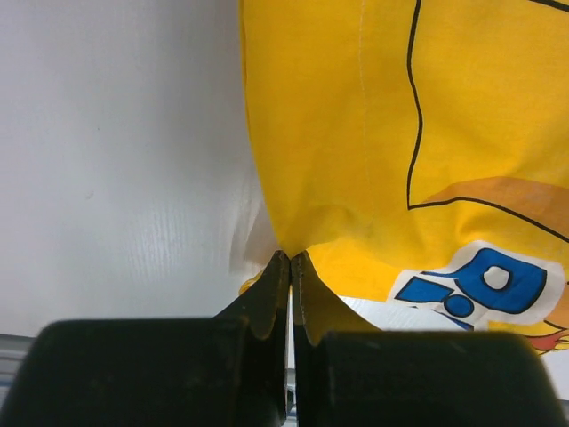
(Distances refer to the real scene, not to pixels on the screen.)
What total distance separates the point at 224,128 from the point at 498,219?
0.411 feet

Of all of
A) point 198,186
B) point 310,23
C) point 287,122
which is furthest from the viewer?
point 198,186

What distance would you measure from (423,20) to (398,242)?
91 mm

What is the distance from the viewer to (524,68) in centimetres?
11.7

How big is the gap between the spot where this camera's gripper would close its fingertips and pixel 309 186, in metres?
0.03

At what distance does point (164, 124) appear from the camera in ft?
0.49

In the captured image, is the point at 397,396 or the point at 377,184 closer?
the point at 397,396

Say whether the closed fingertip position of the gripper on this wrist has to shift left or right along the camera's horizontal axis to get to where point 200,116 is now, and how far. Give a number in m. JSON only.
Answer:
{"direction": "left", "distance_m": 0.038}

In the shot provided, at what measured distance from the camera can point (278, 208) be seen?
0.529 feet

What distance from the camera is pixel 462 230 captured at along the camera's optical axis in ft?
0.51

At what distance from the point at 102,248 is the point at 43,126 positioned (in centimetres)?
7.9

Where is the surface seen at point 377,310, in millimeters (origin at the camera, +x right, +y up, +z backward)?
(52, -57, -206)

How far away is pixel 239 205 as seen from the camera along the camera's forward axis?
0.18m

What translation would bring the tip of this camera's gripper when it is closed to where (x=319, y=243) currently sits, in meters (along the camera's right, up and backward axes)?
(0.013, 0.005, -0.015)

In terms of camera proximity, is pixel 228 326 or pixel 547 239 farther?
pixel 547 239

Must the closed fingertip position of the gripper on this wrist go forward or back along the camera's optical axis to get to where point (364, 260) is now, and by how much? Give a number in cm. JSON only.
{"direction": "forward", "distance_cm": 2.1}

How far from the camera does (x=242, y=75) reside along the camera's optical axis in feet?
0.44

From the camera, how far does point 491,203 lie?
147mm

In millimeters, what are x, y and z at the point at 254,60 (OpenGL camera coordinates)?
(-12, 55, -124)

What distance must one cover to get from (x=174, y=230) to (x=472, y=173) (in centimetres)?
15.0

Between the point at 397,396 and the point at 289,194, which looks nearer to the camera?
the point at 397,396

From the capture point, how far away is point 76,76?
13.7 centimetres

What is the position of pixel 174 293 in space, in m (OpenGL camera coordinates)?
(-0.076, -0.053, -0.231)

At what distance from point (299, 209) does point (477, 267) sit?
0.09 m

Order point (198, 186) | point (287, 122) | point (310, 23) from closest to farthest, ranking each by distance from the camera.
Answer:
point (310, 23), point (287, 122), point (198, 186)

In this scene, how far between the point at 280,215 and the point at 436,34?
94 mm

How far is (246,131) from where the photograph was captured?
5.91 inches
